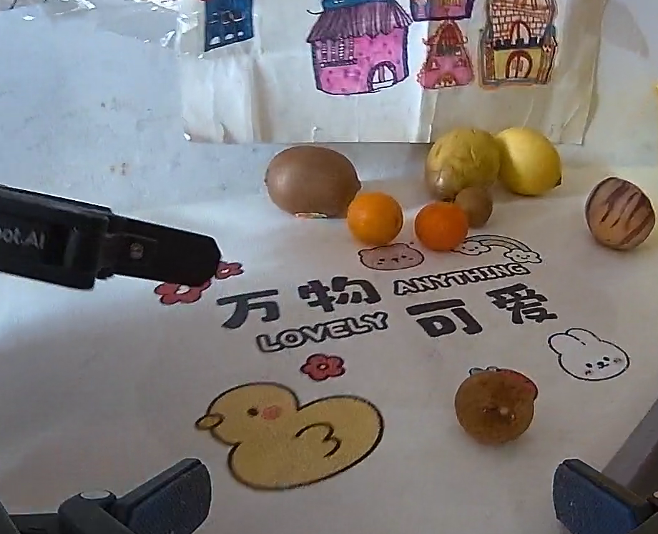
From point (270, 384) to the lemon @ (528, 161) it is 279 millimeters.
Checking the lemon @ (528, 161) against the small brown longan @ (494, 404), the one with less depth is the small brown longan.
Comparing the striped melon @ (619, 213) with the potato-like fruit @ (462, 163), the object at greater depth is the potato-like fruit.
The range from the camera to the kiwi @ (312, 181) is 350 millimeters.
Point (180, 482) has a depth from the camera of 100 millimeters.
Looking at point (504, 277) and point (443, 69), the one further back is point (443, 69).
